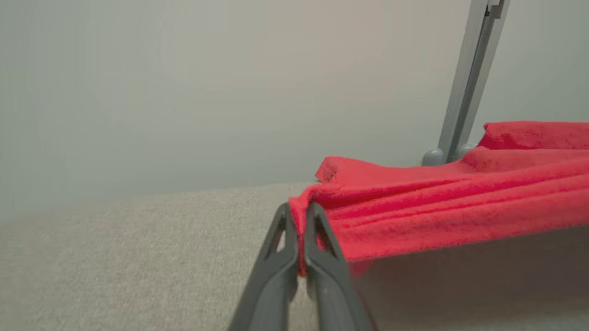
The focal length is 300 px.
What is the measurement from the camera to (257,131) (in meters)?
0.539

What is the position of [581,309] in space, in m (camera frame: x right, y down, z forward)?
(0.166, 0.082, 0.155)

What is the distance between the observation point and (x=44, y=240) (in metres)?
0.262

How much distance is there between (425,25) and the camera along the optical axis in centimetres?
47.5

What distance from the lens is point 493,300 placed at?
0.166m

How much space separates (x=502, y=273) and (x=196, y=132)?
0.480m

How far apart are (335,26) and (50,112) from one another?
0.471m

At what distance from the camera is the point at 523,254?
19.4 cm

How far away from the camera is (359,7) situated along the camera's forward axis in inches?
17.97

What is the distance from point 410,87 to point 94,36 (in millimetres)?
494

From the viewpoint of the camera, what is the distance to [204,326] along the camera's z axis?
170mm

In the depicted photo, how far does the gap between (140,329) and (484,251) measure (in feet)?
0.750

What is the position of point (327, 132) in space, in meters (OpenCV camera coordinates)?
(0.060, -0.059, 0.550)

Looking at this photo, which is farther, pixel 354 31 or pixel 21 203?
pixel 21 203

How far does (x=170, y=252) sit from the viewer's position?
0.754 feet

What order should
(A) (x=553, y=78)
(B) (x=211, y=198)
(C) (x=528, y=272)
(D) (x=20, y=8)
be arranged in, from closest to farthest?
(C) (x=528, y=272) → (B) (x=211, y=198) → (D) (x=20, y=8) → (A) (x=553, y=78)

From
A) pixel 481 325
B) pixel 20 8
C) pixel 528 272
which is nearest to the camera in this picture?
pixel 481 325

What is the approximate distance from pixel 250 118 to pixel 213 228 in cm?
30.4

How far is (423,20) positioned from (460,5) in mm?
61

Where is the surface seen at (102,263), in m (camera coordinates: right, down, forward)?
(-0.145, 0.075, 0.225)

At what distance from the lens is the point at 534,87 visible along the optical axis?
542mm

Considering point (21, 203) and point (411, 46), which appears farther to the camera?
point (21, 203)

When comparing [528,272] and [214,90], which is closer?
[528,272]
